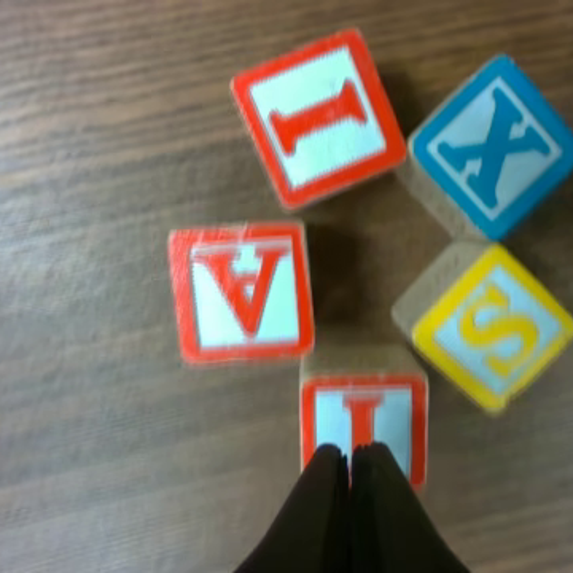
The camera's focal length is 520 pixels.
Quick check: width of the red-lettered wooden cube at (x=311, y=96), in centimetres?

3cm.

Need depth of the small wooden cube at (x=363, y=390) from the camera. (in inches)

5in.

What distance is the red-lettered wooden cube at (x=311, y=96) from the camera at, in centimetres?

11cm.

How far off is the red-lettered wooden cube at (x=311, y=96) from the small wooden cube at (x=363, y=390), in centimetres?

6cm.

